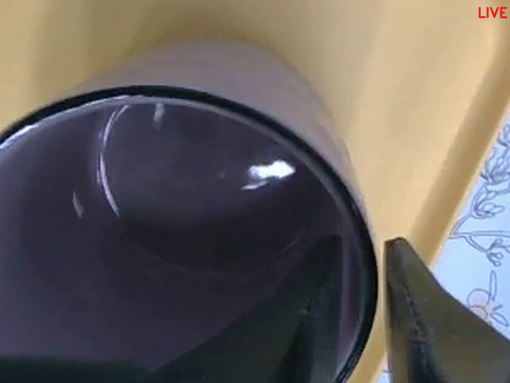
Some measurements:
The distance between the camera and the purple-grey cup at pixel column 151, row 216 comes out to 20.9 cm.
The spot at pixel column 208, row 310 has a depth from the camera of 19.6 cm.
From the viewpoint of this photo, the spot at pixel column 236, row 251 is 21.1 cm away.
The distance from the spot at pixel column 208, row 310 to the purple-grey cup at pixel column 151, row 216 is 3.5 cm.
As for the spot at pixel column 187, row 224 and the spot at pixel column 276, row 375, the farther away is the spot at pixel column 187, row 224.
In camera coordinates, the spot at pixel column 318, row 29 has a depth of 21.3 cm.
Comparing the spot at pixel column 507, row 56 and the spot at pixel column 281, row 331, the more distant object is the spot at pixel column 507, row 56.
